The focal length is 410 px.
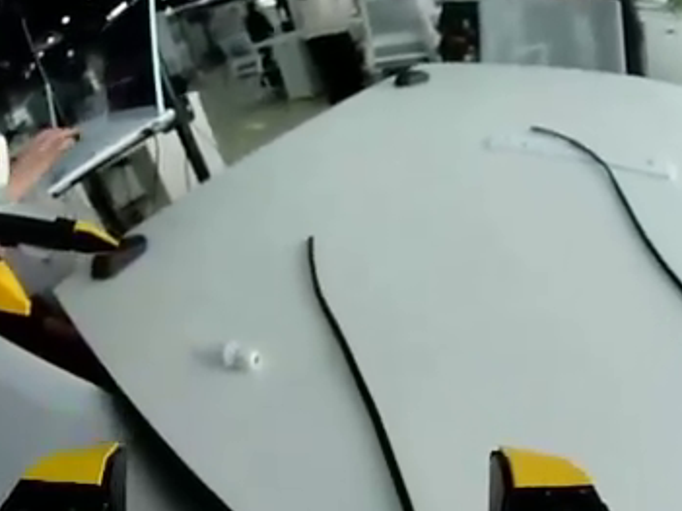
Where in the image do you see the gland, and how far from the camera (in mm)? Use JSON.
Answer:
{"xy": [239, 352], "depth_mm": 338}

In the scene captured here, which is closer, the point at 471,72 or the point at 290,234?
the point at 290,234

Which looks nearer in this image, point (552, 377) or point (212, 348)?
point (552, 377)

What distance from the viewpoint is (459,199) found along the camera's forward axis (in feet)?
1.617

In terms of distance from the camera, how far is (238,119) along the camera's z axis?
156.38 inches

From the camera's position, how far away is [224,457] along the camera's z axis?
0.269 meters

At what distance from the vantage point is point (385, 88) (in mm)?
1038

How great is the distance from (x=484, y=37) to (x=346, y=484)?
3.997ft

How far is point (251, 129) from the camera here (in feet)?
11.620

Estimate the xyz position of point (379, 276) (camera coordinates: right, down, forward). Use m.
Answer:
(0.039, 0.021, 0.405)

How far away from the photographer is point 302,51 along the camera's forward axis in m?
3.661

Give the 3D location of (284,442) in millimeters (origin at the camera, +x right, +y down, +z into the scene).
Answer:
(-38, 134, 273)

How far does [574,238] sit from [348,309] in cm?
24.8

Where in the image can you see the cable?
(362, 387)

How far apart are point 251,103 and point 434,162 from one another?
4.213 meters

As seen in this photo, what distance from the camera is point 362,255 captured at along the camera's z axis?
442 millimetres

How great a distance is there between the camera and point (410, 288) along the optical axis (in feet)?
1.251

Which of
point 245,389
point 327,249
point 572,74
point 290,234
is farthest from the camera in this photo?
point 572,74

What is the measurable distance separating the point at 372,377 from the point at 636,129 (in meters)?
0.637
